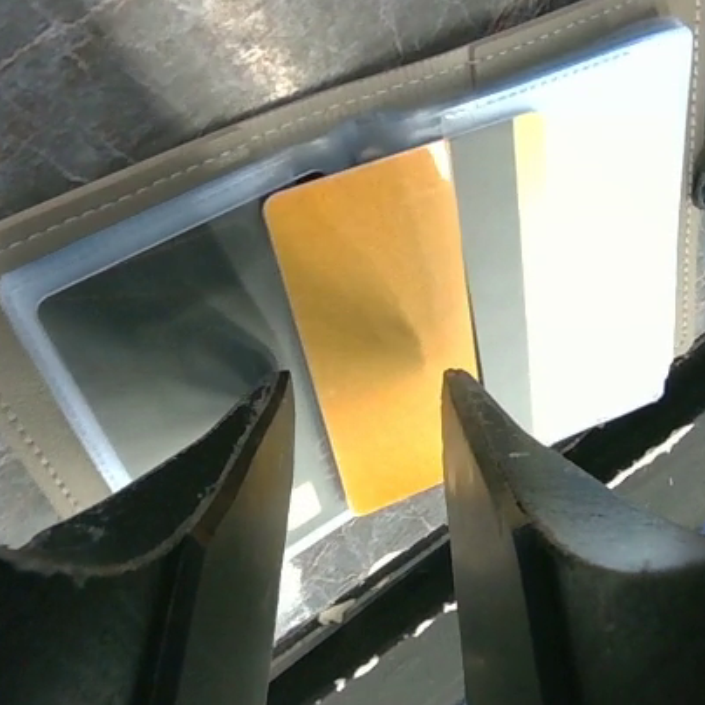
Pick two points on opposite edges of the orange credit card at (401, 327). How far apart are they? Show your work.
Physical size ~ 3.5 cm
Endpoints: (304, 356), (468, 308)
Size in the image = sqrt((468 - 304)**2 + (356 - 308)**2) = 171 px
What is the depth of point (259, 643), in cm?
9.3
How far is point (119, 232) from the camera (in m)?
0.129
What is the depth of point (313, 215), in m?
0.136
